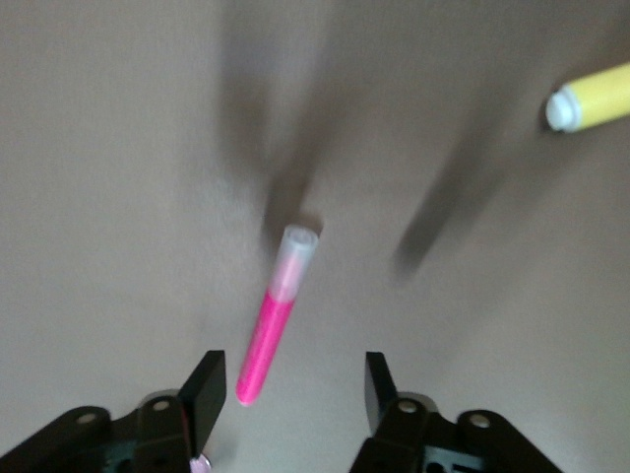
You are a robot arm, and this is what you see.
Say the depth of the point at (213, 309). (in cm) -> Approx. 20.8 centimeters.
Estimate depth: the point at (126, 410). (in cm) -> Approx. 28.0 centimeters.
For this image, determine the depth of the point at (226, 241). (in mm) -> Approx. 181 millimeters.
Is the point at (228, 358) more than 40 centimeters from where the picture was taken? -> Nope.
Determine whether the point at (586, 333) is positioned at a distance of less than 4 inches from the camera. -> Nope.
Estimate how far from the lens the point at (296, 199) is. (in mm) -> Approx. 164 millimeters.
